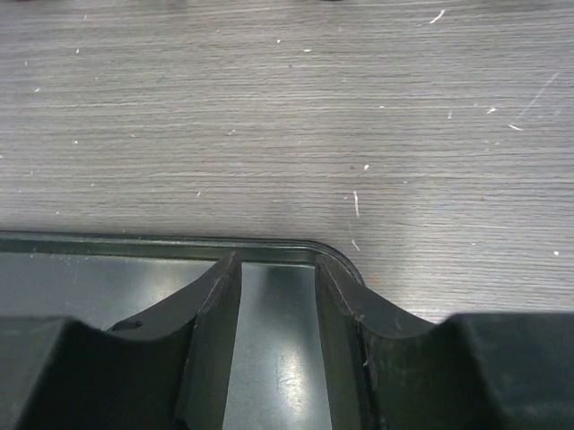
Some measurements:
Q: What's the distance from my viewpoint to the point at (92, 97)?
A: Close to 25.7 cm.
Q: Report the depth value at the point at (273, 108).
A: Roughly 23.9 cm.
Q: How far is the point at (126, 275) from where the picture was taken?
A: Roughly 24.0 cm.
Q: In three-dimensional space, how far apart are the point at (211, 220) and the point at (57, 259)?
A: It comes to 11.5 cm.
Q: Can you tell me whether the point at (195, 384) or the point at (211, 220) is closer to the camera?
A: The point at (195, 384) is the nearer one.
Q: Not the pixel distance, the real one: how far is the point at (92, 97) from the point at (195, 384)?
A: roughly 25.3 cm
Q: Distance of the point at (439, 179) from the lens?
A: It's roughly 22.2 cm from the lens.
